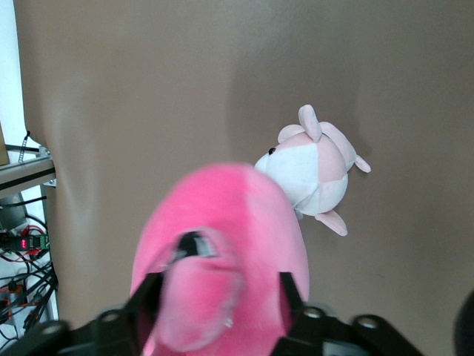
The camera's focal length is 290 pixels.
**Viewing the camera frame correctly, on which side of the gripper is the pale pink-and-white puppy plush located at column 311, row 167, left or right?**
Right

**Suppose we store range-from-camera for the pale pink-and-white puppy plush located at column 311, row 167 and the toy located at column 252, row 215. Which gets the maximum of the two ranges, the toy located at column 252, row 215 or the pale pink-and-white puppy plush located at column 311, row 167?**
The pale pink-and-white puppy plush

**Flicking between left and right images of a stereo camera here, which would appear to jump less: the toy located at column 252, row 215 or the pale pink-and-white puppy plush located at column 311, row 167?**
The pale pink-and-white puppy plush

